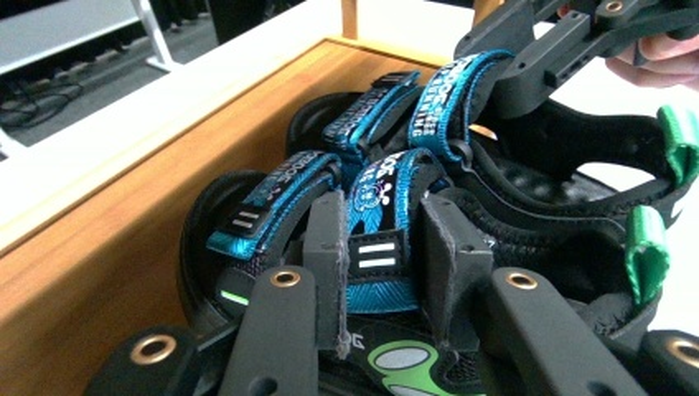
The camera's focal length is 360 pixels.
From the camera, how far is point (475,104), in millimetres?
136 millimetres
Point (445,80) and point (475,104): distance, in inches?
0.6 inches
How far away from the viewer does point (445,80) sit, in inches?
5.2 inches
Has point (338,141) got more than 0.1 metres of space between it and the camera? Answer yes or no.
Yes
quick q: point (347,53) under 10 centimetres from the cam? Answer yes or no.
No
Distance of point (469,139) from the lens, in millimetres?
127 millimetres
